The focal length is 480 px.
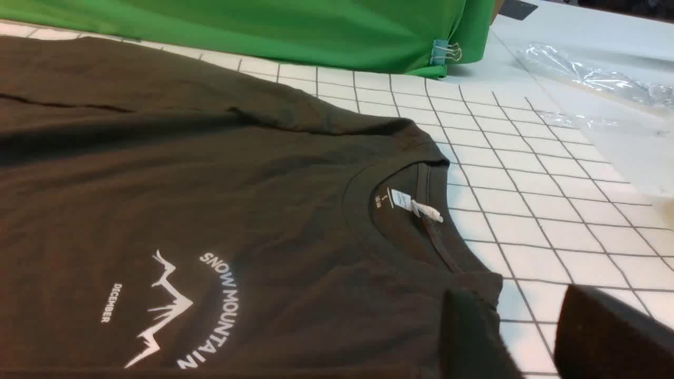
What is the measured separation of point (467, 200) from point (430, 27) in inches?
10.80

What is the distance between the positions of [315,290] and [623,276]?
243 millimetres

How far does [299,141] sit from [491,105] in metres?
0.269

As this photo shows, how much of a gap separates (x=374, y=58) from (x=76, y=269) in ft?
1.433

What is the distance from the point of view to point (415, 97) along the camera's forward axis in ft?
1.920

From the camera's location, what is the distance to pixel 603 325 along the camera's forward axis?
91mm

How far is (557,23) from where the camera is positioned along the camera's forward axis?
0.946m

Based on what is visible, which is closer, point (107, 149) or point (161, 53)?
point (107, 149)

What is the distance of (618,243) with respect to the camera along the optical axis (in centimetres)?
40.9

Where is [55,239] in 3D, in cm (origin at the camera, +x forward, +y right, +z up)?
(31.7, -19.3, -2.7)

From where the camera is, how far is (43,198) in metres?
0.345

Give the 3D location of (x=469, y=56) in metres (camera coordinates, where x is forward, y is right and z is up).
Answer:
(0.667, 0.171, 0.197)

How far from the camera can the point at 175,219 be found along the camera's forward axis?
1.152ft

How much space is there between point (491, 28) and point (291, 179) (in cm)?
62.3

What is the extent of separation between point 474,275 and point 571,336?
250 mm

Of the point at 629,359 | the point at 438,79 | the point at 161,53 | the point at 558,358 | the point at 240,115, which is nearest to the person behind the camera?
the point at 629,359

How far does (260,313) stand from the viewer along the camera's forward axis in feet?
0.972

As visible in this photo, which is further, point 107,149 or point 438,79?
point 438,79

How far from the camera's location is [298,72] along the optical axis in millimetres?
590

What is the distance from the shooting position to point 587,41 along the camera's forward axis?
2.880ft

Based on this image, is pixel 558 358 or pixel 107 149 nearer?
pixel 558 358

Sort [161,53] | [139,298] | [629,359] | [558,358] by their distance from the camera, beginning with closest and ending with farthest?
[629,359] → [558,358] → [139,298] → [161,53]

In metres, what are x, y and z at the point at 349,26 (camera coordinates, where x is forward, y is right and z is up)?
(0.587, 0.004, 0.211)
